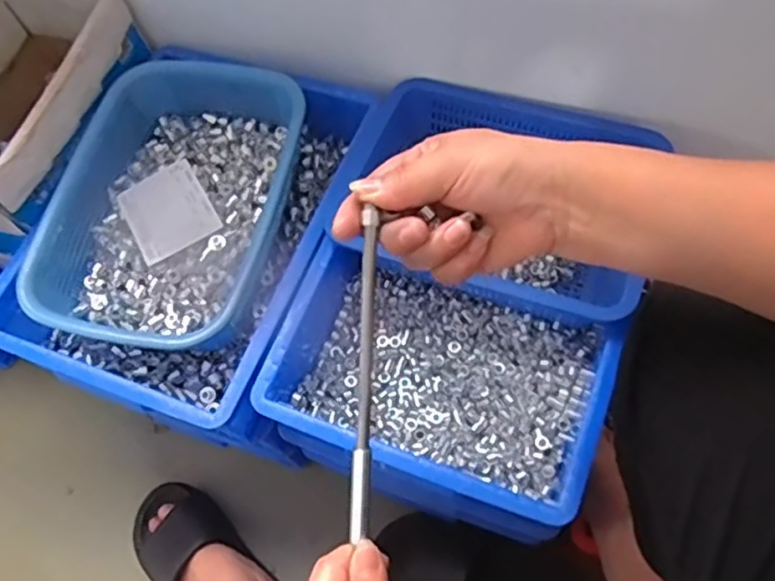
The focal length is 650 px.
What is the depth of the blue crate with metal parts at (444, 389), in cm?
65.0
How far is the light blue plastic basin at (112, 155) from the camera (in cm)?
72.7
